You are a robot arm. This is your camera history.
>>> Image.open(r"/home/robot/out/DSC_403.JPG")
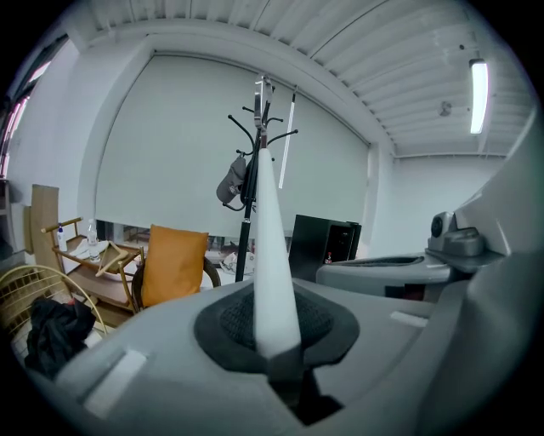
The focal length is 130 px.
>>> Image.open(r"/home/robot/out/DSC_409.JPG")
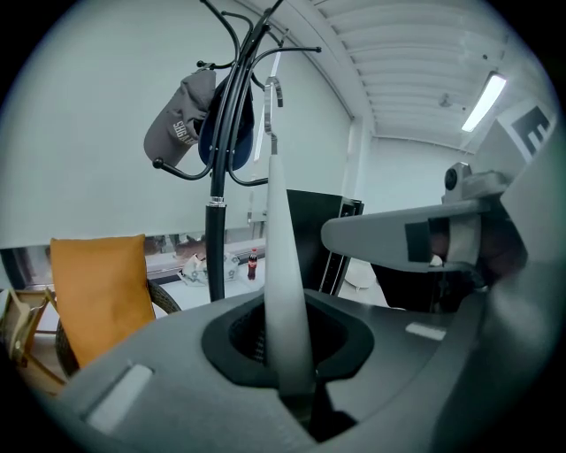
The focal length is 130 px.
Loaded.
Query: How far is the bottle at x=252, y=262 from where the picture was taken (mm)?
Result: 877 millimetres
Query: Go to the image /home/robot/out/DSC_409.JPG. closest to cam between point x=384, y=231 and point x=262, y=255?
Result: point x=384, y=231
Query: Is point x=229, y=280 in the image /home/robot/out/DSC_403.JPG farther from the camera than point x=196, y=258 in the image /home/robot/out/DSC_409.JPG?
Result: yes
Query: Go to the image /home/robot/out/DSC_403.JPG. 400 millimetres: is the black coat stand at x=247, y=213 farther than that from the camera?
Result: yes
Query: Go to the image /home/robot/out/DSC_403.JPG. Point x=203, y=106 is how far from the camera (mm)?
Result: 855 millimetres
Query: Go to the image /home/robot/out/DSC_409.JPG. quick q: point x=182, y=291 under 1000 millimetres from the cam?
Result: yes
